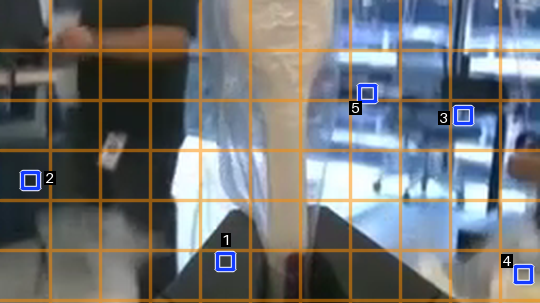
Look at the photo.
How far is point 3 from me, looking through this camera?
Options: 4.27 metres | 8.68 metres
4.27 metres

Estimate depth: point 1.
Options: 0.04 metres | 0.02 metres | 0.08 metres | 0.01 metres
0.08 metres

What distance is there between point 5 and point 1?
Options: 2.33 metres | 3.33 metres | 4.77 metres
4.77 metres

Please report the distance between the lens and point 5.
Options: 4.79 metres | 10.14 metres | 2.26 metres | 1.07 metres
4.79 metres

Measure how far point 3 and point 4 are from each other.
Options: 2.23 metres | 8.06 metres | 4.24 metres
4.24 metres

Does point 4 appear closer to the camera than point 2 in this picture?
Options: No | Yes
Yes

